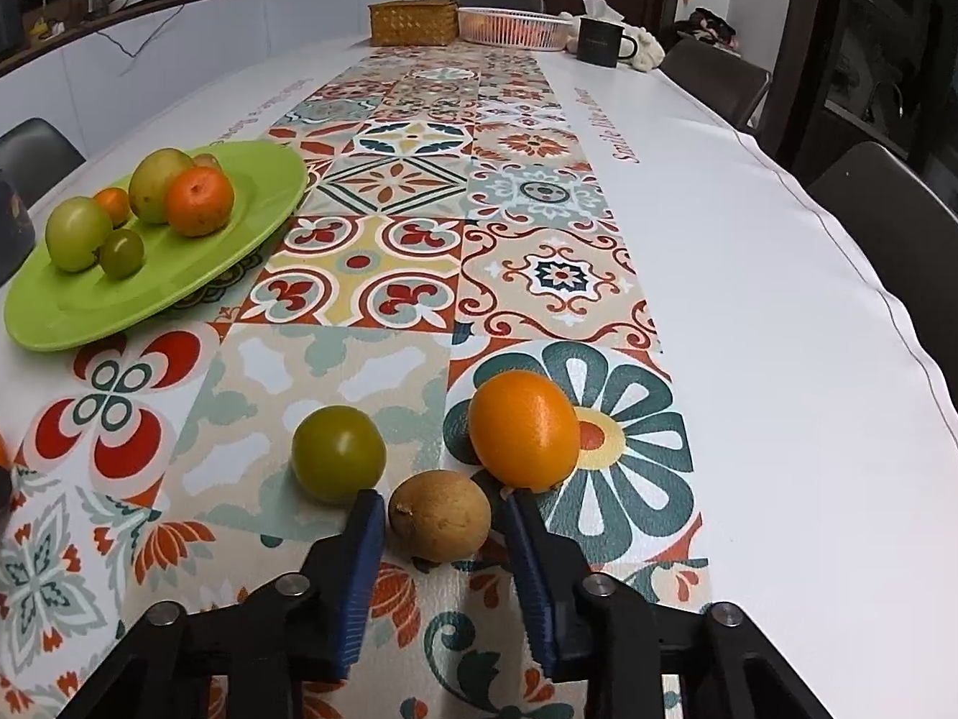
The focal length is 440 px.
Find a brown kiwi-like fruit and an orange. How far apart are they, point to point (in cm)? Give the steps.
Brown kiwi-like fruit: pixel (440, 515), depth ≈ 10.8 cm
Orange: pixel (524, 428), depth ≈ 12.1 cm
Difference across the image ≈ 3.1 cm
Depth difference = 12.1 - 10.8 = 1.3 cm
Distance = √(difference across the image² + depth difference²) = √(3.1² + 1.3²) = 3.4 cm
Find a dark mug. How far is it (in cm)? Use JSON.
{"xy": [600, 42], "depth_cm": 61.9}
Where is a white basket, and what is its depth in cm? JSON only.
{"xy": [514, 26], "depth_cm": 65.3}
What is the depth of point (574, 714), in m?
0.093
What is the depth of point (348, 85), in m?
0.458
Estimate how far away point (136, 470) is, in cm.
13.5
